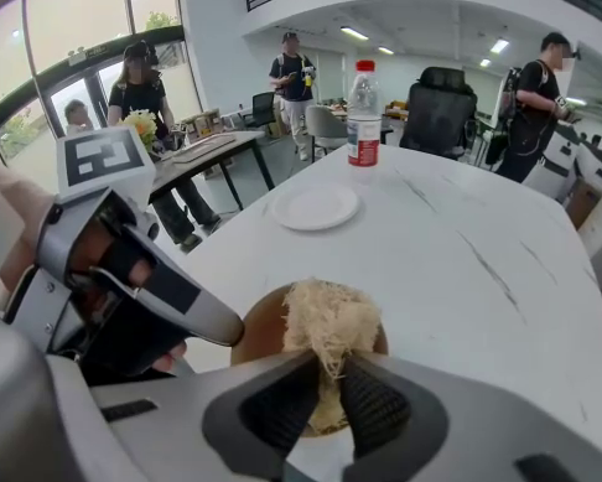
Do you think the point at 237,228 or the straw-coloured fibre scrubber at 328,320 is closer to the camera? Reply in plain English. It's the straw-coloured fibre scrubber at 328,320.
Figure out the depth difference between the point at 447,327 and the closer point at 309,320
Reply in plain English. Something like 0.039 meters.
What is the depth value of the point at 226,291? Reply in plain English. The depth is 0.234 meters.
